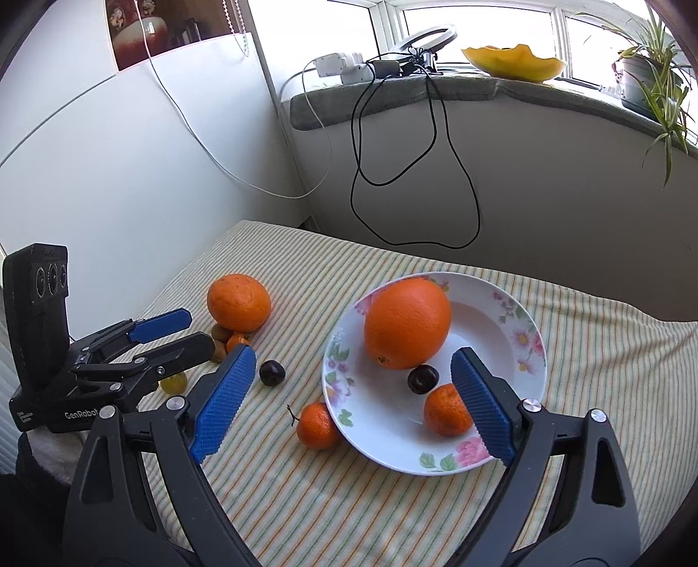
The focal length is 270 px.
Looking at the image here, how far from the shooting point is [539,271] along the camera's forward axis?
0.440 metres

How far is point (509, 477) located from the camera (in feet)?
0.141

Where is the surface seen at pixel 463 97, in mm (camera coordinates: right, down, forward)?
(171, -273, 316)

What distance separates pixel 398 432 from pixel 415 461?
31 millimetres

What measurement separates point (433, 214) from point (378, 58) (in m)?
0.359

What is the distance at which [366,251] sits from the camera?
34.9 cm

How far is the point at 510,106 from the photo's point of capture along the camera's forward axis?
28.5 centimetres

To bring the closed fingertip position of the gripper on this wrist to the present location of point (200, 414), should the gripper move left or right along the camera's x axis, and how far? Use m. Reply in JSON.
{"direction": "left", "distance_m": 0.047}

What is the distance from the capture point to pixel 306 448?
0.184 m

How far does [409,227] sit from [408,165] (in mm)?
142

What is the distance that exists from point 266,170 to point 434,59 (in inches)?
18.79

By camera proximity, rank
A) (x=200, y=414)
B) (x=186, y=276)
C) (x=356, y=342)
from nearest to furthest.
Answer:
(x=200, y=414), (x=356, y=342), (x=186, y=276)

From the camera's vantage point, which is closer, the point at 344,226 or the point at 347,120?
the point at 347,120

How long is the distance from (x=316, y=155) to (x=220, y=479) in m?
0.591

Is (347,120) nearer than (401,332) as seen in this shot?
No

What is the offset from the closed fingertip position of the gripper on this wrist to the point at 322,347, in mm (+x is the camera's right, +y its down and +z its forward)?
(-29, 33, 127)

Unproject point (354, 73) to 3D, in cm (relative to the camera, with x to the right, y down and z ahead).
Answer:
(0.8, -39.5, 41.6)

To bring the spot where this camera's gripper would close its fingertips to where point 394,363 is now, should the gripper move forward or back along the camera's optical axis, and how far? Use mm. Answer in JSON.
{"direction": "forward", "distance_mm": 58}

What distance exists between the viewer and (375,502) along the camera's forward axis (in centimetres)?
14.1

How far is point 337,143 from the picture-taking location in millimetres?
502

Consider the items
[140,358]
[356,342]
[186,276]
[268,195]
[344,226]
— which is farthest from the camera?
[344,226]

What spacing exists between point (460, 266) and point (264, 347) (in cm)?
23.8

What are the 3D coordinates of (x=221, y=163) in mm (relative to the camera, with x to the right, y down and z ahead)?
(-257, -224, 458)

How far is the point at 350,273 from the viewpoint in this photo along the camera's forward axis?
32.3cm

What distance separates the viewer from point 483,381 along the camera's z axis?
82 mm

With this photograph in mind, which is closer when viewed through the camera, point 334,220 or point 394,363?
point 394,363

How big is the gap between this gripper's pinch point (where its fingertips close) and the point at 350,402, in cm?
8.3
